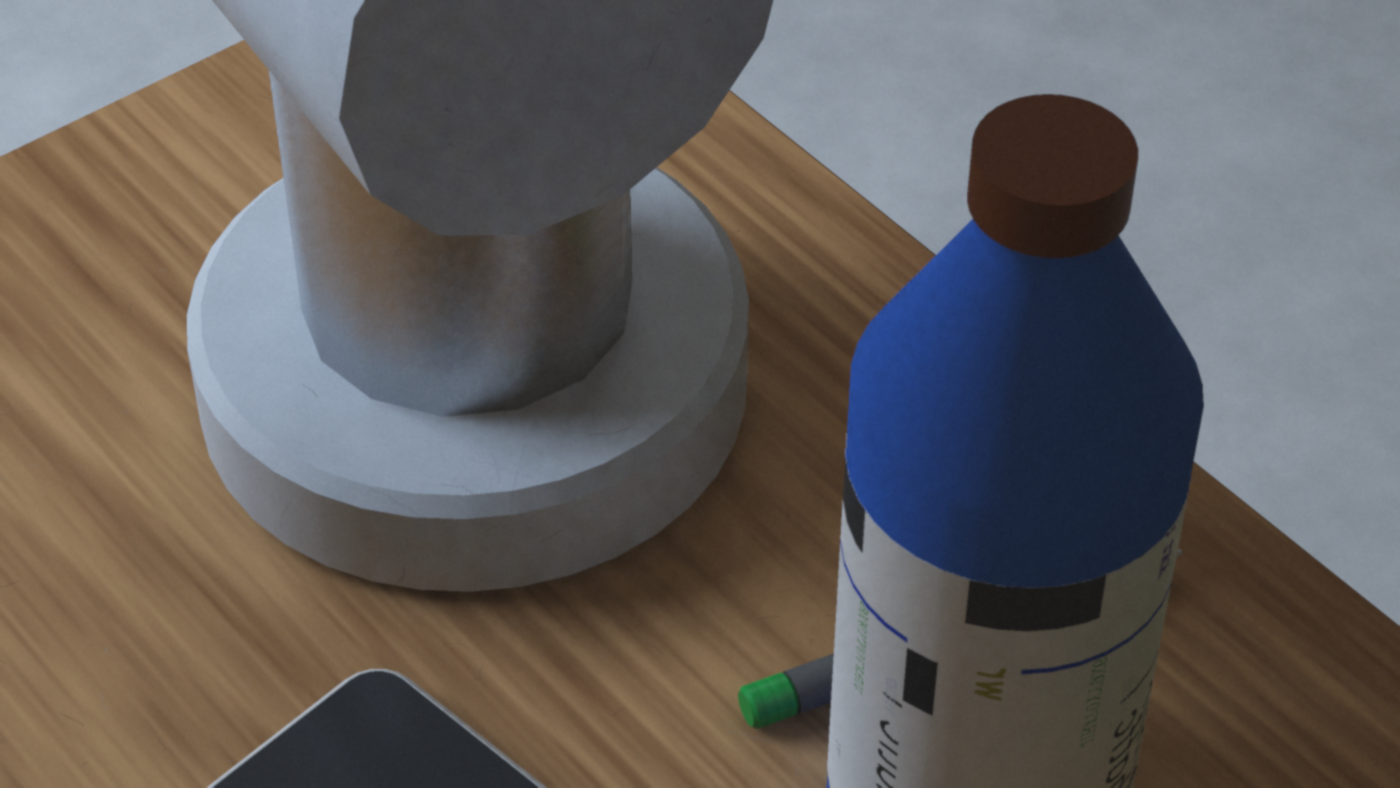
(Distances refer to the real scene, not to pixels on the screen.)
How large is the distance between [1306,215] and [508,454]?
3.597 feet

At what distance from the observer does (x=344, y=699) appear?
2.248ft

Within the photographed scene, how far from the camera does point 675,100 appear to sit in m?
0.645

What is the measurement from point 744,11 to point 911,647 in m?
0.148

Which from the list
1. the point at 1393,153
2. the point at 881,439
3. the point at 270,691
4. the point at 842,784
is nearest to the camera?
the point at 881,439

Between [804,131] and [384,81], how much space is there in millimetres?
1183

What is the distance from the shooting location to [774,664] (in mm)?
703

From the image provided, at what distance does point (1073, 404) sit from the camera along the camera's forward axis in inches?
21.28

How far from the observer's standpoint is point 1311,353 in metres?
1.637

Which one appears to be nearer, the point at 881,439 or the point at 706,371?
the point at 881,439

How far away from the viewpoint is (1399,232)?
5.595 feet

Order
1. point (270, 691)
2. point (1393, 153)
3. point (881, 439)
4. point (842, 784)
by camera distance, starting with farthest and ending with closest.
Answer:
point (1393, 153), point (270, 691), point (842, 784), point (881, 439)

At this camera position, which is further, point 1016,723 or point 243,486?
point 243,486

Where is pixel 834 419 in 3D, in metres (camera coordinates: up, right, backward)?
(-0.007, 0.035, -0.758)

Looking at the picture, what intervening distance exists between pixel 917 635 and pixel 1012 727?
30mm

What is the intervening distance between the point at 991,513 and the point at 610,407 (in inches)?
7.20

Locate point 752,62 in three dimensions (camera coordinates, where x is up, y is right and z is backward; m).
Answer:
(0.205, 0.033, -1.809)

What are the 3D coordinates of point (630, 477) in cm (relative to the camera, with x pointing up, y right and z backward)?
(-2.0, -1.7, -70.4)

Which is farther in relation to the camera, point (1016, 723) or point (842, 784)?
point (842, 784)

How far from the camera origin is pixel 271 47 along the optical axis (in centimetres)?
61.8

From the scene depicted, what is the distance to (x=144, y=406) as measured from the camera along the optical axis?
0.761 metres

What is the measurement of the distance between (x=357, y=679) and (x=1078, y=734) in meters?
0.182

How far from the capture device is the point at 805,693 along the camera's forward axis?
0.686 meters
